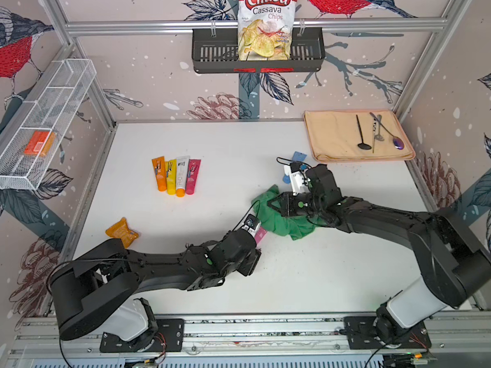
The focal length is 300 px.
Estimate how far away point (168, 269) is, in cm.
53.2
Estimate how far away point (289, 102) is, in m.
1.24
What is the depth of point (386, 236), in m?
0.57
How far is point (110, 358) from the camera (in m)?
0.73
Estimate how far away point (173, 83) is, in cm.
116.3
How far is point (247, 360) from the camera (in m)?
0.72
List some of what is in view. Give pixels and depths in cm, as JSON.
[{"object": "beige cloth mat", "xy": [336, 135], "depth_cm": 117.8}, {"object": "purple spoon", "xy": [399, 144], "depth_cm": 113.9}, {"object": "orange toothpaste tube", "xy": [159, 163], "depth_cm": 108.7}, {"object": "white wire shelf basket", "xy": [65, 83], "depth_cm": 91.2}, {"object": "black ladle", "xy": [362, 145], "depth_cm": 115.1}]
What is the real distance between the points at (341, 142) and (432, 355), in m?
0.68
